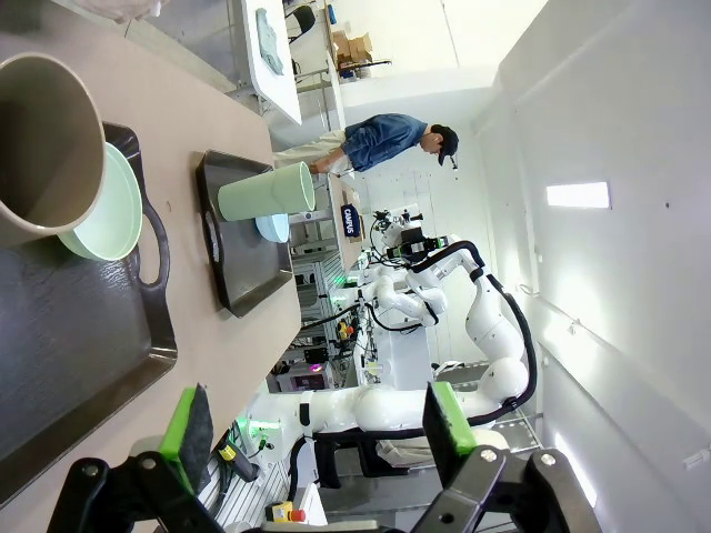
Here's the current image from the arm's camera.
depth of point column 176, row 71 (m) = 0.56
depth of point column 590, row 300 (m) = 2.70
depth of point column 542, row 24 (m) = 2.36
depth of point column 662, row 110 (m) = 1.43
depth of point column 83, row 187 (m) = 0.17
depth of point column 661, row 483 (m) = 1.64
